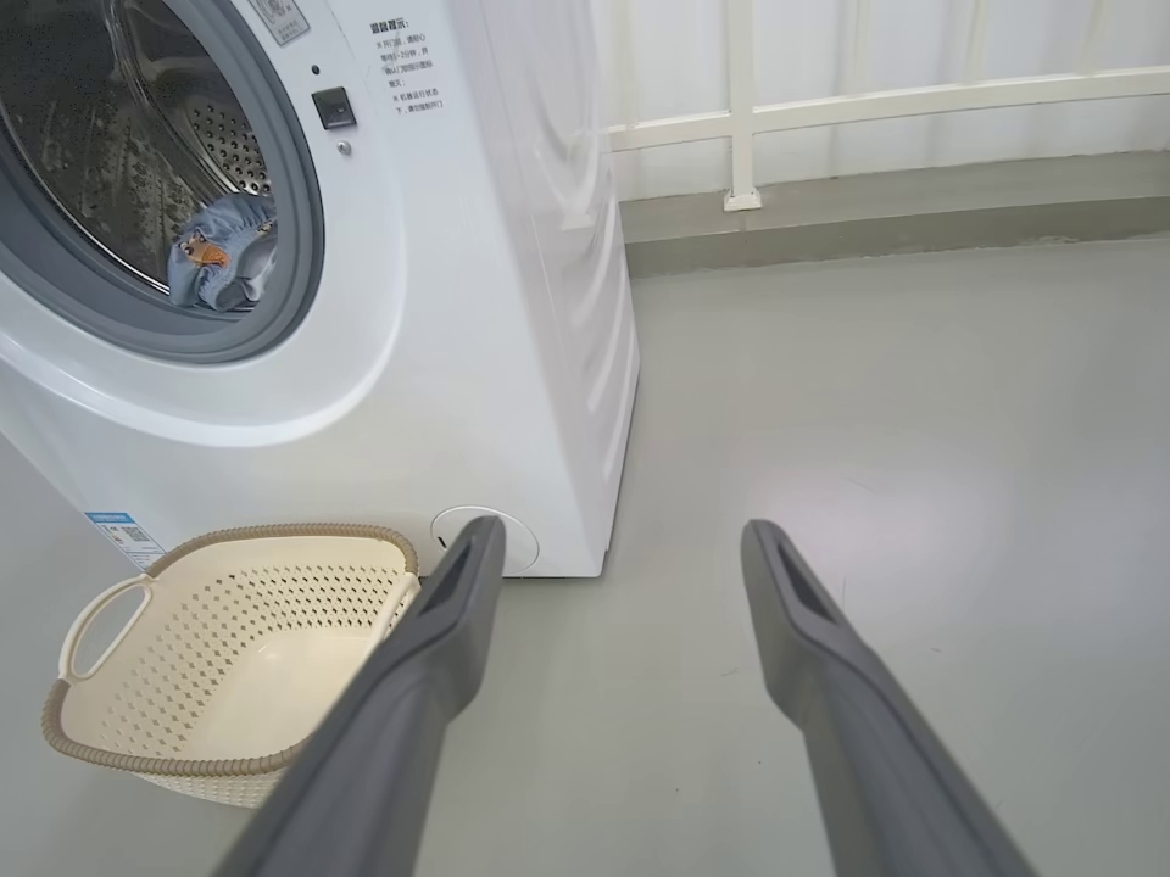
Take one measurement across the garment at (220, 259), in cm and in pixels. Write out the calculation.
Real size ≈ 10.2 cm
Edges: (215, 310), (228, 195)
Size in pixels = √((228 - 215)² + (310 - 195)²) = 116 px
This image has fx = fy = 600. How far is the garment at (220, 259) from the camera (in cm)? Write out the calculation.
Distance from the camera = focal length · real size / size in pixels = 600 · 10.2 / 116 = 52.8 cm
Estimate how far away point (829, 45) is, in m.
1.03
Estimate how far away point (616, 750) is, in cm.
46.6
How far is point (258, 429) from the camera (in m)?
0.53
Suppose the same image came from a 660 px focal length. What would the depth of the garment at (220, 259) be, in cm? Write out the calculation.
Distance from the camera = focal length · real size / size in pixels = 660 · 10.2 / 116 = 58.0 cm
